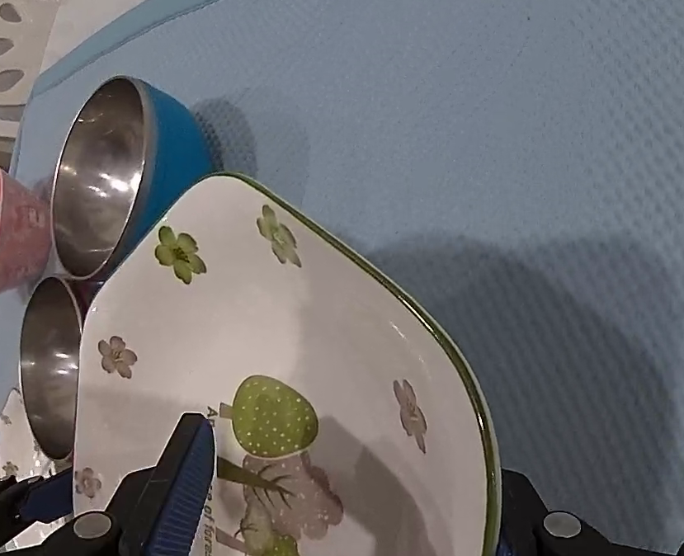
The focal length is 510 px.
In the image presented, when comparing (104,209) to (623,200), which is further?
(104,209)

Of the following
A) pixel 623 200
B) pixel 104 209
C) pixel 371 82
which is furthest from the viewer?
pixel 104 209

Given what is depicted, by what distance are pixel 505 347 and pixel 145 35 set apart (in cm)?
34.7

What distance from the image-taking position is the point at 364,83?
0.209 metres

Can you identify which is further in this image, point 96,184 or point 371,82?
point 96,184

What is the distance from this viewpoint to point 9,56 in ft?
1.943

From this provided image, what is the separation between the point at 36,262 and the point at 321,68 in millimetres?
344

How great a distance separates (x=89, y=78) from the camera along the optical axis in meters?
0.400

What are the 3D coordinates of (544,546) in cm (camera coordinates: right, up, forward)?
(3.4, -4.4, 7.1)

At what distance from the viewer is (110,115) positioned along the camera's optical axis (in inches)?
10.72

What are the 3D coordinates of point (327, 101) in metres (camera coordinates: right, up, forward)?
(-0.006, 0.080, 0.222)

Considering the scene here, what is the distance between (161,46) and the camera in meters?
0.326

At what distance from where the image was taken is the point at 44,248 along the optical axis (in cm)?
41.8

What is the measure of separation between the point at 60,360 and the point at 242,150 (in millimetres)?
197

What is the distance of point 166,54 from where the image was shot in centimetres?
31.8

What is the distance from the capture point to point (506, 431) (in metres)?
0.158

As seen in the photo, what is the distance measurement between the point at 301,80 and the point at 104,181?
14.3cm
